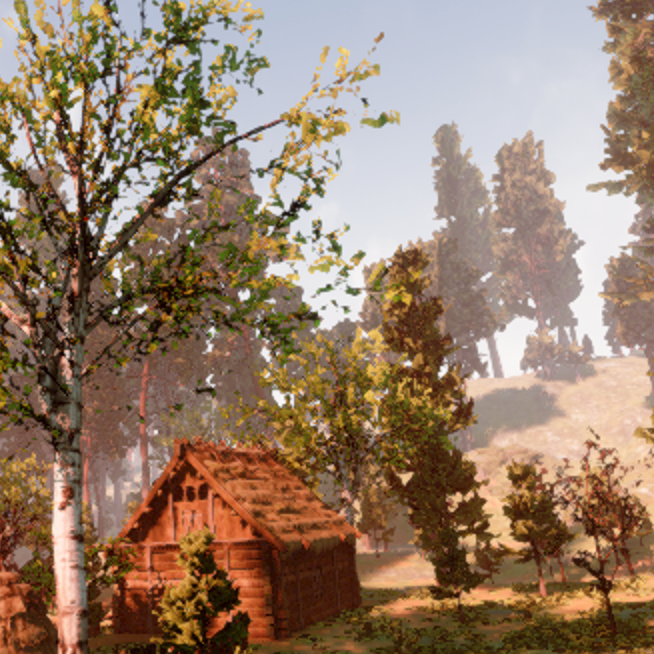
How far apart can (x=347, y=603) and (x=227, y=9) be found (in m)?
25.7

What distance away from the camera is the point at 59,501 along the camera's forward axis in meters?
12.4

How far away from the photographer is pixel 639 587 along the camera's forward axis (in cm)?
3054

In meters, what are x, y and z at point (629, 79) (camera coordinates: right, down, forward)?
(29.40, -24.56, 71.04)

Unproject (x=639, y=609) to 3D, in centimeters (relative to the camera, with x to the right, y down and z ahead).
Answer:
(1079, 1012, 2399)

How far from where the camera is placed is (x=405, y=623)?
25.8 metres

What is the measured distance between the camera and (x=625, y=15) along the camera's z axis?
7938 centimetres

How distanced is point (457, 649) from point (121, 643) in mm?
12943

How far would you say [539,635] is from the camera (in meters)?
20.4

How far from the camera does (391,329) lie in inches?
1900

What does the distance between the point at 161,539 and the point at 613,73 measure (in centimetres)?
6912

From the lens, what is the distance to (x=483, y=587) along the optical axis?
35.5 metres

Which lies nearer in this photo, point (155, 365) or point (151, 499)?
point (151, 499)

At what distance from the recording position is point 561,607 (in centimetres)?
2774

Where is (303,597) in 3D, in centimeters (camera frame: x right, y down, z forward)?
(-117, 1129, 2608)

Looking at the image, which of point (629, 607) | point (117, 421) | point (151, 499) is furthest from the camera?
point (117, 421)

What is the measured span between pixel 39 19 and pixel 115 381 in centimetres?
6305

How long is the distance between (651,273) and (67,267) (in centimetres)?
6856

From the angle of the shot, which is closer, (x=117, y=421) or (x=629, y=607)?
(x=629, y=607)

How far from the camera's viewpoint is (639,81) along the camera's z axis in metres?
64.8

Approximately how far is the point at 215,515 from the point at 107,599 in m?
22.8

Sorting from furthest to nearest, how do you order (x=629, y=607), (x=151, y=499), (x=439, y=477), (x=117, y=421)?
(x=117, y=421)
(x=439, y=477)
(x=151, y=499)
(x=629, y=607)
